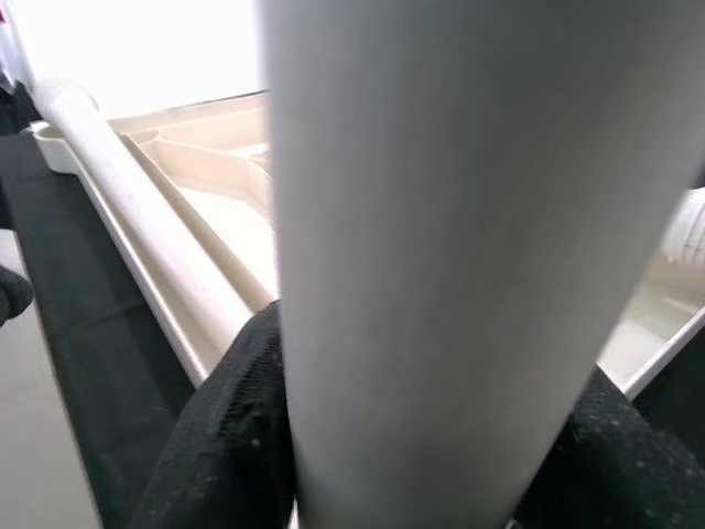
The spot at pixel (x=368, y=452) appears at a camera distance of 2.1 inches.
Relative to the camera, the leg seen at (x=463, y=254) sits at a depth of 1.9 inches.
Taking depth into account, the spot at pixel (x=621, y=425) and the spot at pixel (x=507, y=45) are 2.0 inches apart.
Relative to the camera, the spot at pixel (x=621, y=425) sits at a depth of 2.4 inches.
